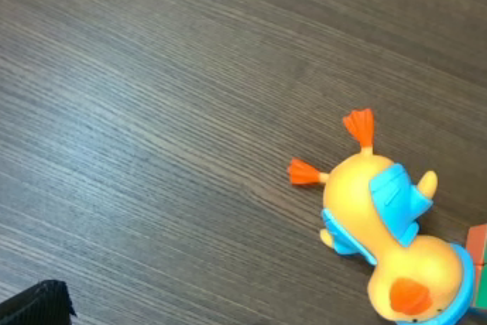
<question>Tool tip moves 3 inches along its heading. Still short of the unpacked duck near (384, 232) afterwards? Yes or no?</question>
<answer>yes</answer>
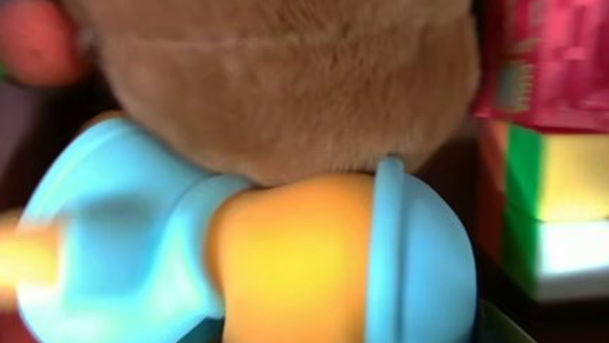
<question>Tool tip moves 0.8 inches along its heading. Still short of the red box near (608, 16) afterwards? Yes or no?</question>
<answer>yes</answer>
